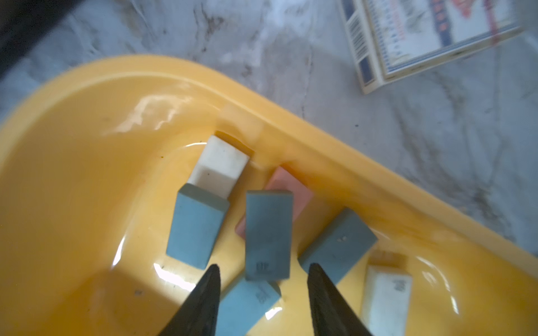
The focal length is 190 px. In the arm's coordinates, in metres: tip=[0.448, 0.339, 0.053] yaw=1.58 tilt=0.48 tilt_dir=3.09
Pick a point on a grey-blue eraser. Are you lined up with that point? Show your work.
Grey-blue eraser: pixel (267, 235)
Where the gripper would land: (266, 270)
Error right in the picture ≈ 0.000 m
Error up in the picture ≈ 0.018 m
Picture right, in the arm's axes = (cos(yaw), sin(yaw)) = (cos(1.58), sin(1.58)) = (-0.009, 1.000)
Picture up, in the arm's axes = (-sin(yaw), cos(yaw)) = (-1.000, -0.009)
Move = error right × picture right + error up × picture up = 0.000 × (-0.009, 1.000) + 0.018 × (-1.000, -0.009) = (-0.018, 0.000) m
New position = tip + move = (0.448, 0.339) + (-0.018, 0.000) = (0.430, 0.339) m
Length of the move = √((-0.018)² + 0.000²) = 0.018 m
Lined up (within 0.02 m)? 0.018 < 0.02, so yes
